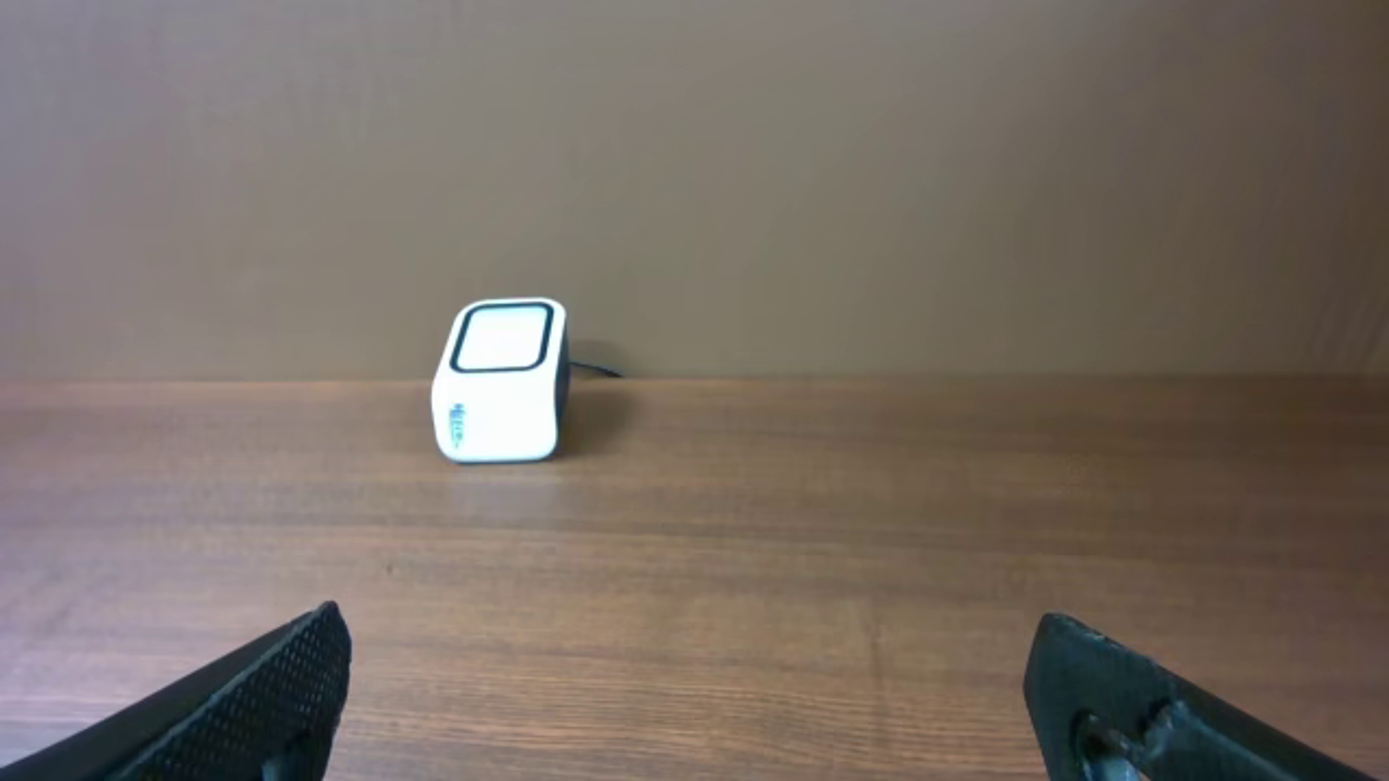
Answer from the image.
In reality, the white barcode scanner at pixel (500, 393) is 9.6 cm wide.
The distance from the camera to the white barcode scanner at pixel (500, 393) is 50.1 cm.
